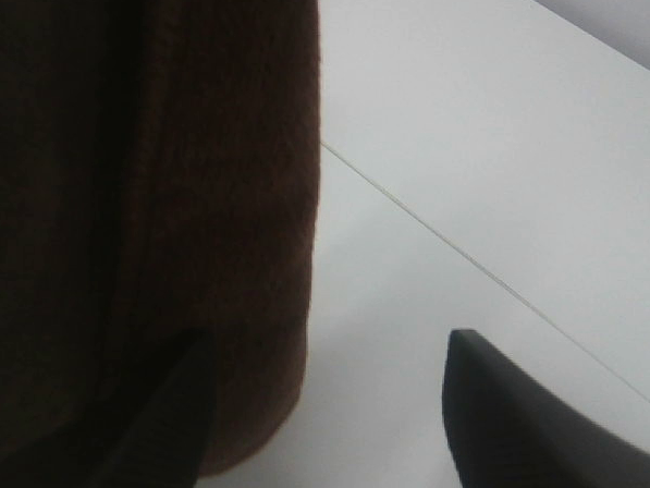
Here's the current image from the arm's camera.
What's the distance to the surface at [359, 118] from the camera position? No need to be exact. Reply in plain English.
Looks like 436 mm.

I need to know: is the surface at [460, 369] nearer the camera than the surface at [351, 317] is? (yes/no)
Yes.

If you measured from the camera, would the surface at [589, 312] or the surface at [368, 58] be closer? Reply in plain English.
Going with the surface at [589, 312].

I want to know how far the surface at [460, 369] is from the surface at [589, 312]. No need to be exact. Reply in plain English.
Roughly 318 mm in a straight line.

